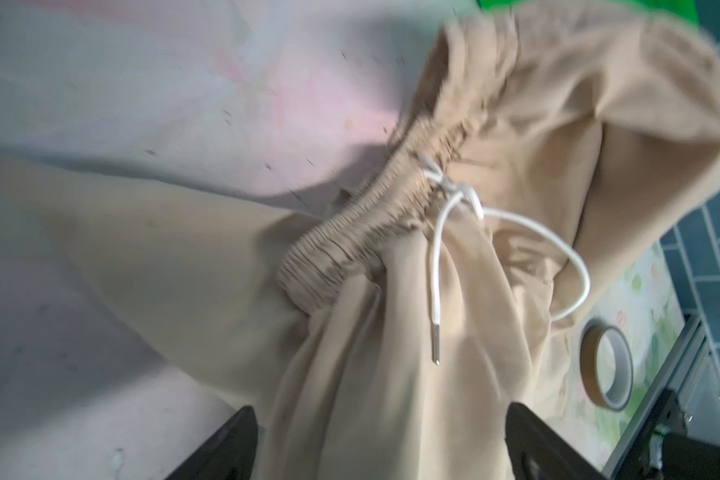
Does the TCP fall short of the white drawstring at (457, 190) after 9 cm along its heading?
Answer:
yes
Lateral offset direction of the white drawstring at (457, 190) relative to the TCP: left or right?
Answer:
right
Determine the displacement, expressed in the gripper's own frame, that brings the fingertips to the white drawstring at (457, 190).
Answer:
right 58 mm, then up 38 mm, then forward 136 mm
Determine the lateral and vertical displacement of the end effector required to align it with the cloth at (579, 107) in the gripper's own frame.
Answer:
right 129 mm, then up 88 mm
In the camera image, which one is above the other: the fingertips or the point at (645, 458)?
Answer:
the fingertips
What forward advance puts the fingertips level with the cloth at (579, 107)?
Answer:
~133 mm
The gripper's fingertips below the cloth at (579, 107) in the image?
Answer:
yes
